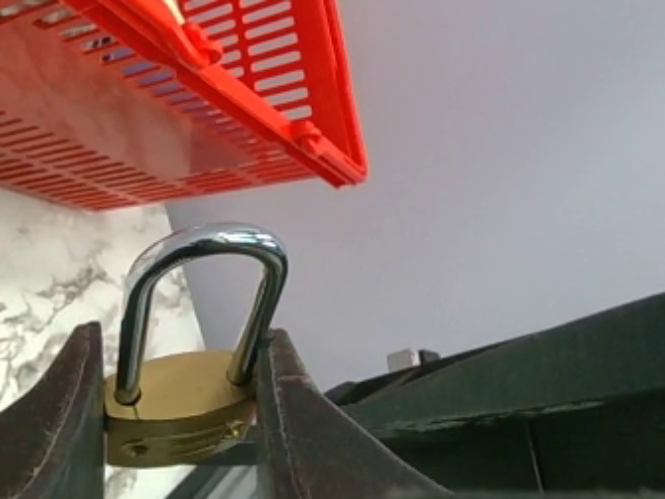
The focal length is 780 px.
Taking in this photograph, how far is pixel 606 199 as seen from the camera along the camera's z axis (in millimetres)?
739

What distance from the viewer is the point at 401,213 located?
78.8 centimetres

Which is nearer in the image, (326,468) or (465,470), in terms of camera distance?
(326,468)

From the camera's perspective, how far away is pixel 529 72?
2.434 feet

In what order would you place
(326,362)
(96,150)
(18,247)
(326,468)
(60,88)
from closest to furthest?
(326,468) → (60,88) → (96,150) → (18,247) → (326,362)

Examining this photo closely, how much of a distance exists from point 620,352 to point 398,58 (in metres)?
0.617

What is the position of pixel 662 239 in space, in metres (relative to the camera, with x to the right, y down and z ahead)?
(0.288, -0.009, 0.732)

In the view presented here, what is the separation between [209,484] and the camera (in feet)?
2.488

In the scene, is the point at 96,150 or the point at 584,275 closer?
the point at 96,150

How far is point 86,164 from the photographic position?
1.665 ft

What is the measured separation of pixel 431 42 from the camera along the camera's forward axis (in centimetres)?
75.9

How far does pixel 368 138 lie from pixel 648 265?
279mm

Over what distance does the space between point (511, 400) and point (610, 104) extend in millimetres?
599

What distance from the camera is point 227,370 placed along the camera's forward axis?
0.150m

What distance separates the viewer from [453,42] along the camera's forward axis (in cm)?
75.5

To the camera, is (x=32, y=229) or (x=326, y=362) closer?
(x=32, y=229)

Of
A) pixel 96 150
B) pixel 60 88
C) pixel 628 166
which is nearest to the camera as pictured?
pixel 60 88

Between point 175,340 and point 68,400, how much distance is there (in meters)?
0.674

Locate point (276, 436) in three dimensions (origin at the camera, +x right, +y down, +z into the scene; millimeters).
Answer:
(-7, 23, 94)

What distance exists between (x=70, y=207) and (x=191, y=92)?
0.880ft

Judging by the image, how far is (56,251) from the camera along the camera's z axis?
602 millimetres

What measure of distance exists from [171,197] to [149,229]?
15.0 cm

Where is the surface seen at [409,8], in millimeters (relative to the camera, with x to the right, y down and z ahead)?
(72, -230, 760)
